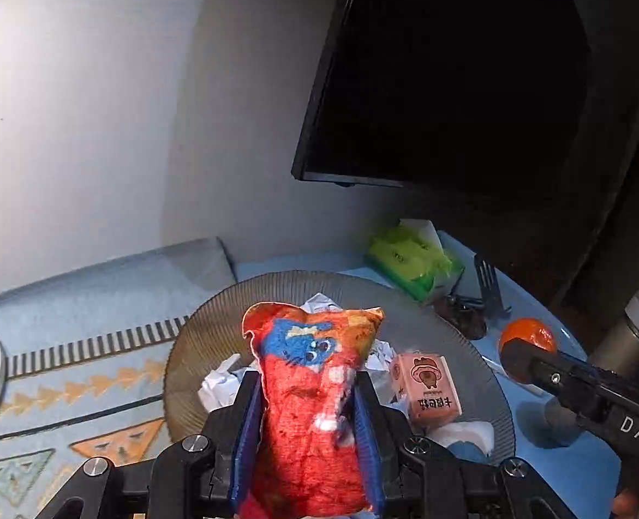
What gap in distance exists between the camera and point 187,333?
220 millimetres

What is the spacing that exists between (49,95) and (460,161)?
0.48 metres

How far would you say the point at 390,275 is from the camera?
1.680ft

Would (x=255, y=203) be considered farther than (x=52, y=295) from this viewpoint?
Yes

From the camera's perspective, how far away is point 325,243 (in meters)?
0.53

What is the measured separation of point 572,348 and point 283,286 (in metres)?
0.42

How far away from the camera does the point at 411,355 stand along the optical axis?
0.810 ft

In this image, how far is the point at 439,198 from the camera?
2.133 ft

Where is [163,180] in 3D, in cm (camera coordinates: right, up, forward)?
(-16.0, 8.6, 31.8)

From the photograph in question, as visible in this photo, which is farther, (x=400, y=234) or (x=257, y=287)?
(x=400, y=234)

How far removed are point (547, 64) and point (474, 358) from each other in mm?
531

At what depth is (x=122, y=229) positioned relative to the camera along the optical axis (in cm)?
31.4

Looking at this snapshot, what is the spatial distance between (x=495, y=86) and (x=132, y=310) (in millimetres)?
526

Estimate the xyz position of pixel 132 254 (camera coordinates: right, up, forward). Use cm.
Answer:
(-20.9, 0.9, 33.6)

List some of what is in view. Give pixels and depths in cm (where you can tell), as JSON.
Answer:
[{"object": "plate", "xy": [198, 334], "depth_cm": 23.0}, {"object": "snack bag", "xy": [308, 410]}]

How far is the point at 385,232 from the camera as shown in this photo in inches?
21.25

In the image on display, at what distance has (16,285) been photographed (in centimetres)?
24.9

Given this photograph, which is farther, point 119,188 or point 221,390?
point 119,188
